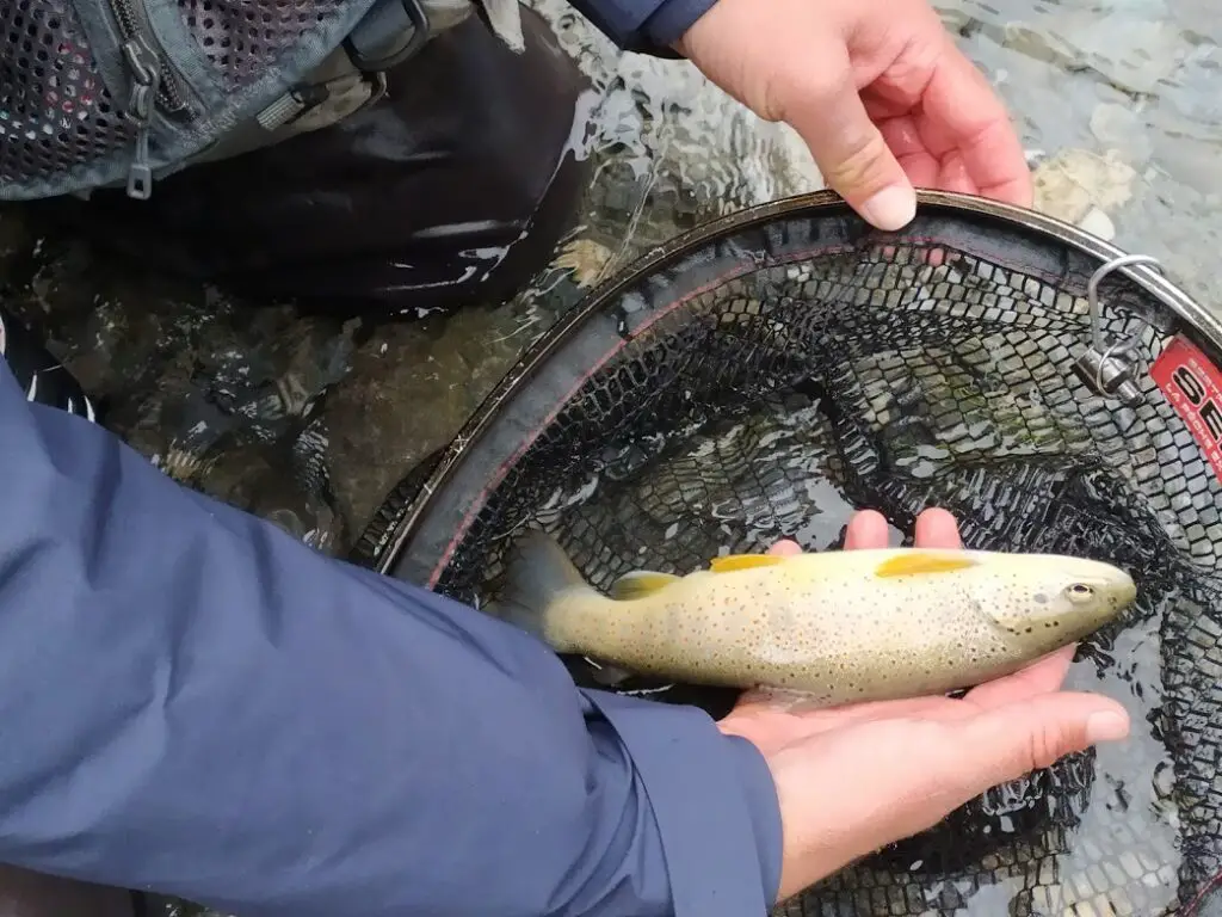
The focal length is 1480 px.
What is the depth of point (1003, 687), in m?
0.650
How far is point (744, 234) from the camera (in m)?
0.635
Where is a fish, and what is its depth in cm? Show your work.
Position in the image: (819, 617)
Edge pixels: (501, 613), (1117, 613)
Span in the image = 1117 − 501 = 616 px
Actual span ≈ 27.1 cm
Depth = focal length × actual span ÷ span in the image = 1480 × 27.1 ÷ 616 = 65.1 cm
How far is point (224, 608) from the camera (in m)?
0.462
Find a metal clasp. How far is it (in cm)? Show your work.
Position in the image: (1115, 354)
Edge pixels: (1110, 397), (1116, 258)
Span in the image = √((1116 − 1110)² + (397 − 258)²) = 139 px
Actual span ≈ 5.5 cm
Depth = focal length × actual span ÷ span in the image = 1480 × 5.5 ÷ 139 = 58.6 cm
